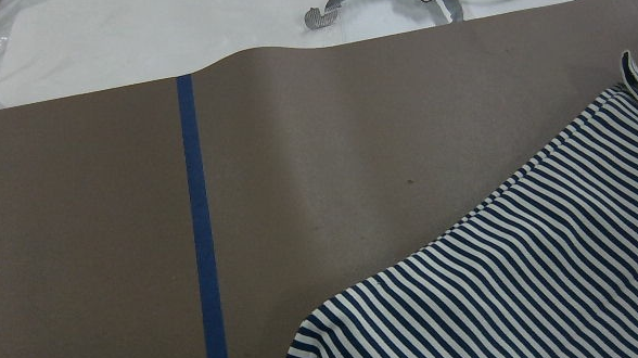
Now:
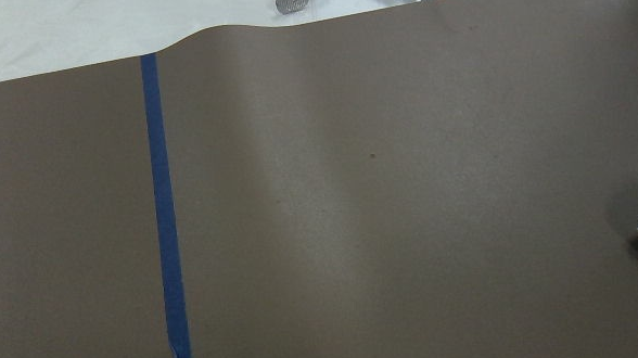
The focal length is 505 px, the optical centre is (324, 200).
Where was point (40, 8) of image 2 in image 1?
[71, 23]
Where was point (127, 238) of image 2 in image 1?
[166, 263]
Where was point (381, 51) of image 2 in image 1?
[416, 74]
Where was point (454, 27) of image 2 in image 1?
[489, 50]
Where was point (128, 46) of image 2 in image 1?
[158, 61]
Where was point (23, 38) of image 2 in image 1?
[54, 53]
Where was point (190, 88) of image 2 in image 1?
[226, 111]
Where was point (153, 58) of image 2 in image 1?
[189, 79]
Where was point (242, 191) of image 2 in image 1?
[279, 217]
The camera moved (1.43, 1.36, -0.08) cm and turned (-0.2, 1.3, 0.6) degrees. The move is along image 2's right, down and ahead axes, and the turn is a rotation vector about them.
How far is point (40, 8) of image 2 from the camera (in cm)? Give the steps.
In image 1: (71, 23)
Lens distortion: small
Without the rotation = (71, 23) rotated by (0.2, -1.3, -0.6) degrees = (54, 22)
Disparity in x = 54 − 40 = 14 px
Pixels from centre = 54 − 324 = -270 px
Depth = (focal length × move right − pixels from centre × move ahead) / disparity = (505 × 1.43 − (-270) × (-0.08)) / 14 = (722.15 − 21.6) / 14 = 700.55 / 14 = 50.0 cm
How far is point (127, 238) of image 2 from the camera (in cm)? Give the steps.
In image 1: (166, 263)
Lens distortion: small
Without the rotation = (166, 263) rotated by (0.2, -1.3, -0.6) degrees = (154, 263)
Disparity in x = 154 − 127 = 27 px
Pixels from centre = 154 − 324 = -170 px
Depth = (focal length × move right − pixels from centre × move ahead) / disparity = (505 × 1.43 − (-170) × (-0.08)) / 27 = (722.15 − 13.6) / 27 = 708.55 / 27 = 26.2 cm
